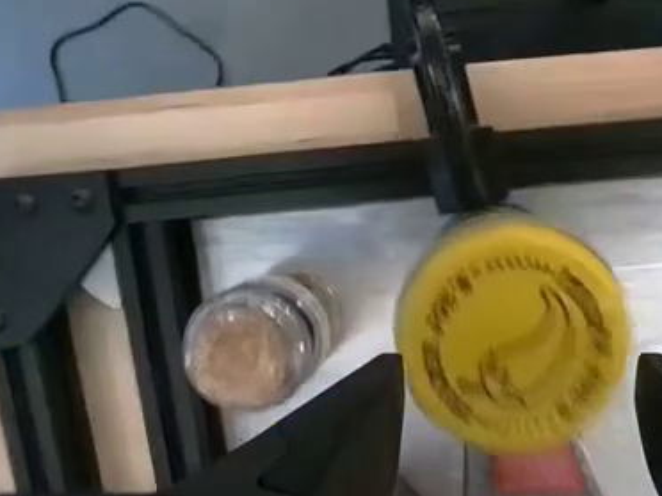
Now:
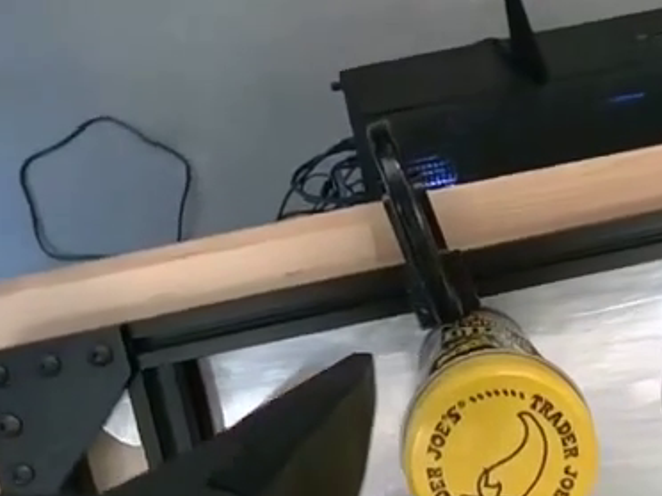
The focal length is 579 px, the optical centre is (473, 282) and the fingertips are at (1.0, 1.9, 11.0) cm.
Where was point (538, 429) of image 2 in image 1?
[562, 312]
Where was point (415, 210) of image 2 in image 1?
[448, 74]
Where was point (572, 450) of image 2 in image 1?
[599, 345]
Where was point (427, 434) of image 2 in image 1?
[428, 301]
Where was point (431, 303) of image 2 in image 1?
[453, 185]
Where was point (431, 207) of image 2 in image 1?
[467, 79]
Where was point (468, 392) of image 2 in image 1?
[485, 258]
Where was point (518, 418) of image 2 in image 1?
[541, 296]
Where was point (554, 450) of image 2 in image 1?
[577, 340]
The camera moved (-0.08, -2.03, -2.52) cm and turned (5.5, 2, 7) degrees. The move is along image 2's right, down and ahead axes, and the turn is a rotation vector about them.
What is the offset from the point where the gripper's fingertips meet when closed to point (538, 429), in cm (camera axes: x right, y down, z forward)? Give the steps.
Match in image 1: (562, 312)
Lens distortion: small
With the camera's turn undone = (562, 312) rotated by (-5.5, -2, -7) degrees = (549, 358)
Shift in y = 358 - 429 = -71 px
Pixels from centre = 358 - 282 = 76 px
Depth = (focal length · move down - pixels from centre · move ahead) / shift = (579 · (-2.03) - 76 · (-2.52)) / (-71) = (-1175.37 - (-191.52)) / (-71) = -983.85 / (-71) = 13.9 cm
Right of the camera = (x - centre x) · depth / focal length = (538 - 473) · 13.9 / 579 = 1.6 cm
Down from the camera = (y - centre y) · depth / focal length = (429 - 282) · 13.9 / 579 = 3.5 cm
Offset = (right, down, depth) - fingertips = (1.6, 3.5, 13.9) - (1.0, 1.9, 11.0) = (0.6, 1.6, 2.9) cm
Between the fingers? no
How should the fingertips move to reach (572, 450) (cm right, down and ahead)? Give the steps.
Match in image 1: (599, 345)
Lens distortion: small
With the camera's turn undone = (599, 345) rotated by (-5.5, -2, -7) degrees = (590, 386)
Shift in y = 386 - 450 = -64 px
Pixels from centre = 386 - 282 = 104 px
Depth = (focal length · move down - pixels from centre · move ahead) / shift = (579 · (-2.03) - 104 · (-2.52)) / (-64) = (-1175.37 - (-262.08)) / (-64) = -913.29 / (-64) = 14.3 cm
Right of the camera = (x - centre x) · depth / focal length = (572 - 473) · 14.3 / 579 = 2.4 cm
Down from the camera = (y - centre y) · depth / focal length = (450 - 282) · 14.3 / 579 = 4.1 cm
Offset = (right, down, depth) - fingertips = (2.4, 4.1, 14.3) - (1.0, 1.9, 11.0) = (1.4, 2.2, 3.3) cm
Between the fingers? no
